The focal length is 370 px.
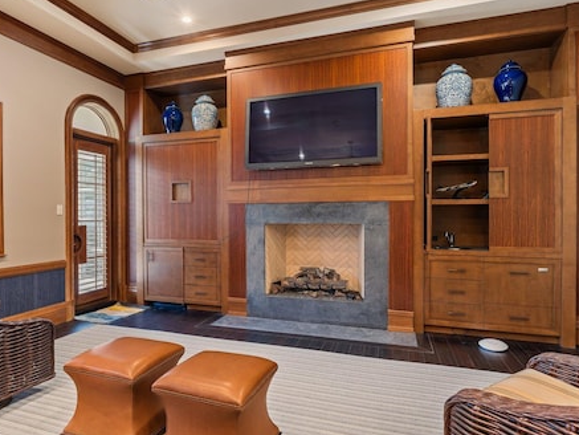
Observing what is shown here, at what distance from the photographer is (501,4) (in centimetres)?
366

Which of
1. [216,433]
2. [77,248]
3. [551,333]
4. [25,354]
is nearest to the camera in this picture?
[216,433]

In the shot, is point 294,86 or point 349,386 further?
point 294,86

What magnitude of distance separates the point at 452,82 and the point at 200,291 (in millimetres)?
3701

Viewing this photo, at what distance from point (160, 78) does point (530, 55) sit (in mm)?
4435

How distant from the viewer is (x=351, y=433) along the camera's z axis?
7.10ft

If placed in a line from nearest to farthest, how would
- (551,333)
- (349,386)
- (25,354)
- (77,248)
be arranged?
(25,354), (349,386), (551,333), (77,248)

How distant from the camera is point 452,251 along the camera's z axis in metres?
3.91

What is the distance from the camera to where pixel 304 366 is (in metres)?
3.05

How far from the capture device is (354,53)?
4.09 meters

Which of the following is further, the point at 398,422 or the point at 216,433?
the point at 398,422

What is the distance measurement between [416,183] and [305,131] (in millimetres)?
1301

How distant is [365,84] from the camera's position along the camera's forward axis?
4.04 meters

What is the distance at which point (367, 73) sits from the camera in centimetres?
406

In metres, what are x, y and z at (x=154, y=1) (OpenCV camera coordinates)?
(-1.38, -2.20, 3.64)

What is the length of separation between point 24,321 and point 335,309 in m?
2.90

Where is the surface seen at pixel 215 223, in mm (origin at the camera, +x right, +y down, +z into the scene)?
(-951, 73, 4632)

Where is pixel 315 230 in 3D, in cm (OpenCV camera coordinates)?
(31, 15, 471)

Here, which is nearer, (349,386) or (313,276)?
(349,386)

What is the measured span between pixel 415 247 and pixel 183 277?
281cm

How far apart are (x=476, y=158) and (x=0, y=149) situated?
4691mm

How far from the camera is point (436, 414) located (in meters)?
2.39

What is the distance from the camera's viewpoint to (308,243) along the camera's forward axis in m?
4.76
